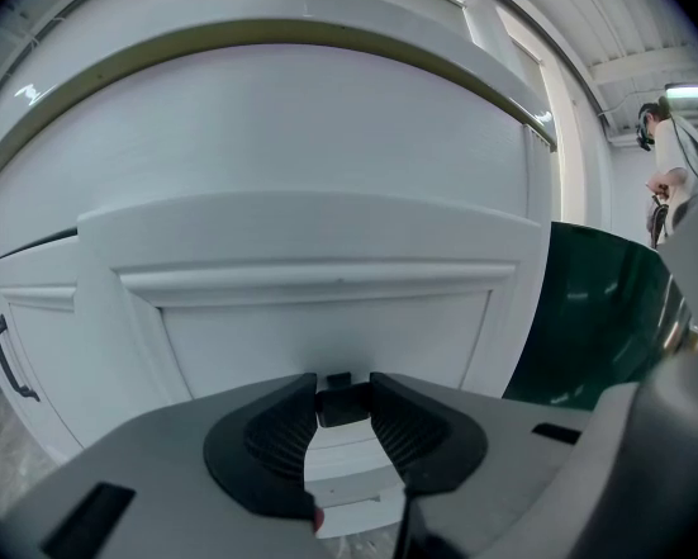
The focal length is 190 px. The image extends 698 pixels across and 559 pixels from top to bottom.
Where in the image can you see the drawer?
[319,316]

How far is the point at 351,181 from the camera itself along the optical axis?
8.7 cm

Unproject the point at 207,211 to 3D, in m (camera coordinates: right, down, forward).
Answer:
(-0.067, -0.033, 0.076)

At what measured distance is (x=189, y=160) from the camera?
0.065 metres

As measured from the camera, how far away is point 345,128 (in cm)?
8.1

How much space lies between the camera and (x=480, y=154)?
0.099 m

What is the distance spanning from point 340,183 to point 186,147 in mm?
78

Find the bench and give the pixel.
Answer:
(269, 18)

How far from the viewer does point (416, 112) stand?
8.2cm

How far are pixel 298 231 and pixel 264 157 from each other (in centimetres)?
4.0

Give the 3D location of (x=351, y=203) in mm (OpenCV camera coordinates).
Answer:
(1, -37, 90)

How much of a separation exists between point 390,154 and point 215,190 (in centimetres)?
8.8

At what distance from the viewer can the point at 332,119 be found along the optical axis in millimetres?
78

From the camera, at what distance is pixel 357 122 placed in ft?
0.265

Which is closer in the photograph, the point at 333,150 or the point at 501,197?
the point at 333,150

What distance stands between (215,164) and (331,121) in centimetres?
5.9

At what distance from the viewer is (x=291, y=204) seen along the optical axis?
0.087 m
